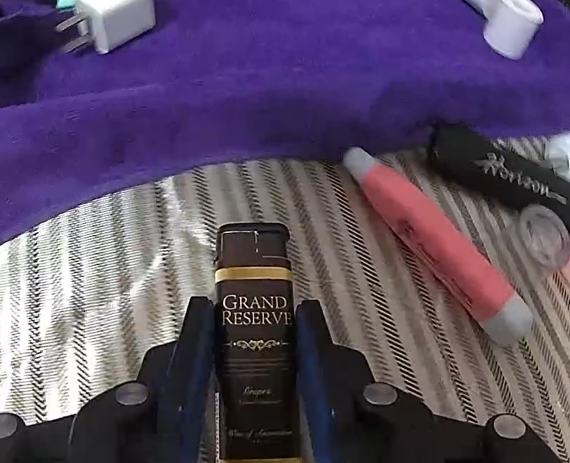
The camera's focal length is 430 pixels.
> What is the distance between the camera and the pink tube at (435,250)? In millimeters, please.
135
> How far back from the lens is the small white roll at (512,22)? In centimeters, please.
19.8
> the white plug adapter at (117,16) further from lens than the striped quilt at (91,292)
yep
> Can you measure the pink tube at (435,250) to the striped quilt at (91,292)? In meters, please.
0.111
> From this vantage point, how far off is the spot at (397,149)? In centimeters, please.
16.6
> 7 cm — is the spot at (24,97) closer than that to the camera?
nope
